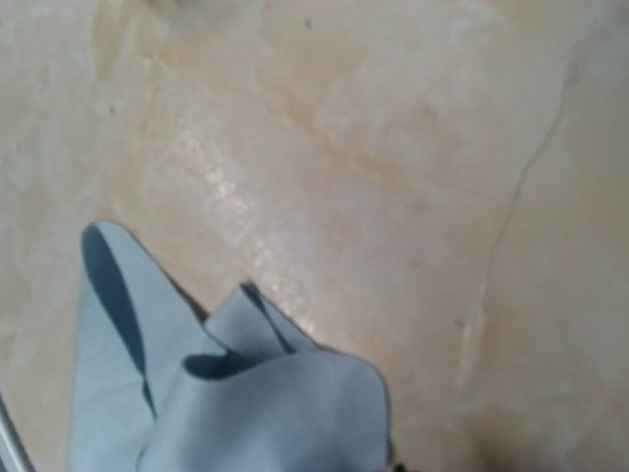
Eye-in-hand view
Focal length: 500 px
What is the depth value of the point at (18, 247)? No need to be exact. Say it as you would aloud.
sixteen centimetres
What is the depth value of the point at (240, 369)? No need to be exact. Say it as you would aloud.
twelve centimetres
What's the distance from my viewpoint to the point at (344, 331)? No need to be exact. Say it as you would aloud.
twelve centimetres
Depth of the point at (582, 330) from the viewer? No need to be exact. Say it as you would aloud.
ten centimetres
